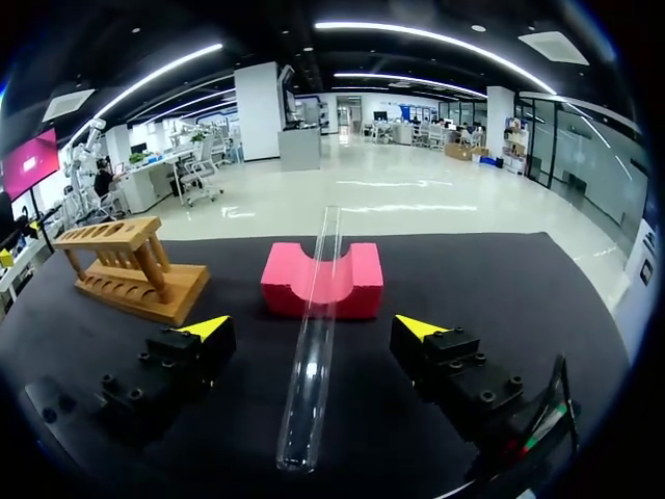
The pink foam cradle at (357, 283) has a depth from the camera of 13.5 cm.
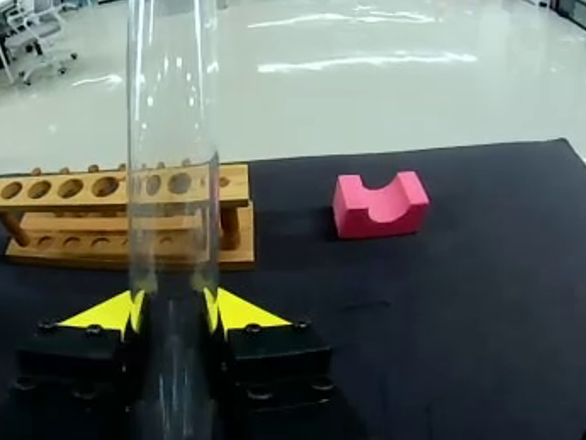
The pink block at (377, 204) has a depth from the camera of 31.8 cm.
